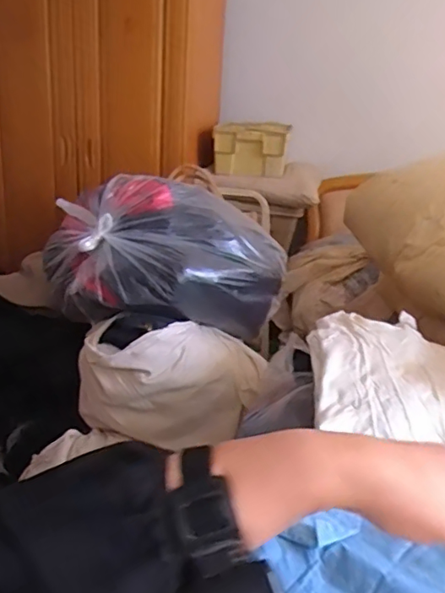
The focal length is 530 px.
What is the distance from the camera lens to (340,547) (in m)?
0.473

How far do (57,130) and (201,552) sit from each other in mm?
1999

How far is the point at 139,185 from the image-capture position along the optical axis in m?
1.179

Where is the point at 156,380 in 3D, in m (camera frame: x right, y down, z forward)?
(-0.122, 0.155, 0.977)

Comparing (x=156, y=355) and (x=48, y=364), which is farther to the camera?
(x=48, y=364)

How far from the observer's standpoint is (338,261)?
1794 mm

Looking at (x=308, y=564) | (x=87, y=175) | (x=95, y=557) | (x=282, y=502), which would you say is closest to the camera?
(x=95, y=557)

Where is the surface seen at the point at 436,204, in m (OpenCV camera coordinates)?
(0.505, -0.219, 1.303)

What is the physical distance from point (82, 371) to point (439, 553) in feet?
2.415

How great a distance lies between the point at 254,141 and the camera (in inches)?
73.99

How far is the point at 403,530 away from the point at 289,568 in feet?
0.559

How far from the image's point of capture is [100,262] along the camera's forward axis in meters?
1.101

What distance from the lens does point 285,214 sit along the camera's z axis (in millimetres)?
1949

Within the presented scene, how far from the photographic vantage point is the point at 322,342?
0.860 m

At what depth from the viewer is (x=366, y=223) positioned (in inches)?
56.88

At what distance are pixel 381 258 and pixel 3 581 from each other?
48.06 inches

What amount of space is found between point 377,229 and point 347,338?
0.618 metres

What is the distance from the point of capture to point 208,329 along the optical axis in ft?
3.693

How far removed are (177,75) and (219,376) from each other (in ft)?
3.902

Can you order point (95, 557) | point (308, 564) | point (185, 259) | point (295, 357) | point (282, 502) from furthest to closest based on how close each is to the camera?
point (185, 259)
point (295, 357)
point (308, 564)
point (282, 502)
point (95, 557)

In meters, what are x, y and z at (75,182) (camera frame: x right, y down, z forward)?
(-0.579, -0.449, 2.070)

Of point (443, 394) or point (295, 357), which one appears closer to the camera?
point (443, 394)

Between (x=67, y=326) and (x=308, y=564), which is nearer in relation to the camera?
(x=308, y=564)
